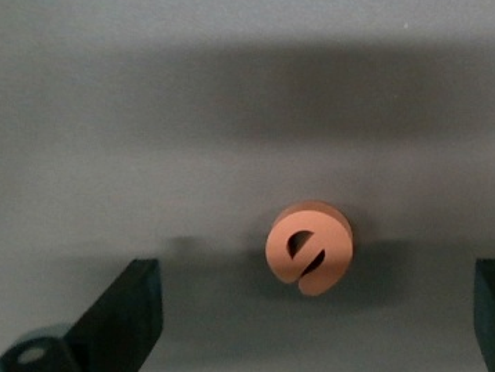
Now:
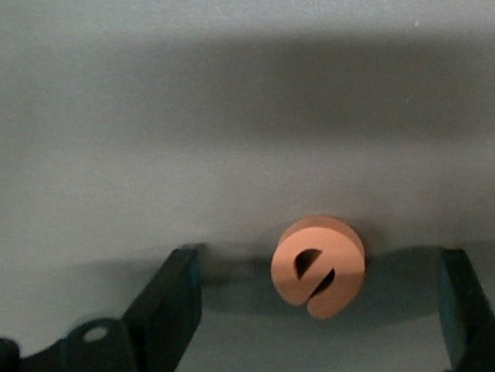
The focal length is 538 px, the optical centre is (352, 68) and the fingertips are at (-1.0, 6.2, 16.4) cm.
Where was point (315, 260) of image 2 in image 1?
[307, 242]
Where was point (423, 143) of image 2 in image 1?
[410, 136]
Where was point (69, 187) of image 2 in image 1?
[77, 171]
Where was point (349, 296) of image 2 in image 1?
[337, 275]
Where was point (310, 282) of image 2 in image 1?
[302, 261]
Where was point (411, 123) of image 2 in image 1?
[399, 118]
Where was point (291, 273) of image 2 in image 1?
[284, 252]
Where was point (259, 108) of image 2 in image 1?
[258, 100]
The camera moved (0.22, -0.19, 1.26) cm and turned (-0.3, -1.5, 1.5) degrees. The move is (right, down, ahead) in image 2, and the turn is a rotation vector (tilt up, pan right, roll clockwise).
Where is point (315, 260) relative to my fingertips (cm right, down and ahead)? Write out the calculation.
Match in image 1: (307, 242)
Lens distortion: small, but the shift is too small to rely on once the turn is undone
Estimated depth ≈ 14.7 cm
Right of the camera = (x - centre x) * depth / focal length = (315 - 352) * 14.7 / 538 = -1.0 cm
Down from the camera = (y - centre y) * depth / focal length = (260 - 68) * 14.7 / 538 = 5.2 cm
Offset = (right, down, depth) - fingertips = (-1.0, 5.2, 14.7) - (-1.0, 6.2, 16.4) = (0.0, -1.0, -1.7) cm
Would the fingertips close on that exact spot? maybe
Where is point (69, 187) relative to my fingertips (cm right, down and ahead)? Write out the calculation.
Match in image 1: (77, 171)
Lens distortion: small
Without the rotation = (77, 171) rotated by (0.3, 1.5, -1.5) degrees = (97, 174)
Disparity in x = 97 - 69 = 28 px
Pixels from centre = 97 - 352 = -255 px
Depth = (focal length * move right - pixels from centre * move ahead) / disparity = (538 * 0.22 - (-255) * 1.26) / 28 = (118.36 - (-321.3)) / 28 = 439.66 / 28 = 15.7 cm
Right of the camera = (x - centre x) * depth / focal length = (69 - 352) * 15.7 / 538 = -8.3 cm
Down from the camera = (y - centre y) * depth / focal length = (187 - 68) * 15.7 / 538 = 3.5 cm
Offset = (right, down, depth) - fingertips = (-8.3, 3.5, 15.7) - (-1.0, 6.2, 16.4) = (-7.3, -2.7, -0.7) cm
Would the fingertips close on that exact spot? no
